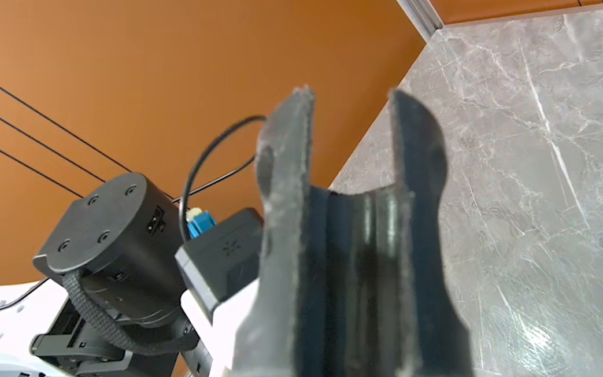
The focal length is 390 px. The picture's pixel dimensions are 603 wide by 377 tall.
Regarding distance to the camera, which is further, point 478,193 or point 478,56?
point 478,56

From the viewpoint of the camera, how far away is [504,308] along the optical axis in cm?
41.3

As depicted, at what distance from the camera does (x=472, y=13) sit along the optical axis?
2.515 feet

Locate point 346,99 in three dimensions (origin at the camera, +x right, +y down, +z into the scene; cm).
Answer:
(10.2, -18.3, 83.9)

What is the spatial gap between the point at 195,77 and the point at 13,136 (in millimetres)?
274

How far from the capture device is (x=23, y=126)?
25.44 inches

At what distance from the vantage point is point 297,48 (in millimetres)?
773

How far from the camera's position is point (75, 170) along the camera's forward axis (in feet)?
2.244

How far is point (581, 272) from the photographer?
0.368 metres

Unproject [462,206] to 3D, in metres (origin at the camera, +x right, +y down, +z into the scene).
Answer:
(0.231, 0.024, 0.530)

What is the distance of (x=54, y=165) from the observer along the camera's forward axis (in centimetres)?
67.2

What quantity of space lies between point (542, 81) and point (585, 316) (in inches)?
13.24

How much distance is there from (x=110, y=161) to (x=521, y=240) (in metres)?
0.641

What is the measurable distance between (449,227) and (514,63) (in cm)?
29.4

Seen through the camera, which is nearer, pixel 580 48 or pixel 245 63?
pixel 580 48

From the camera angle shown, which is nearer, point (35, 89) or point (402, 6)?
point (35, 89)

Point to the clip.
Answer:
(351, 252)

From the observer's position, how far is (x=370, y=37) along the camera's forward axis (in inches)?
32.69
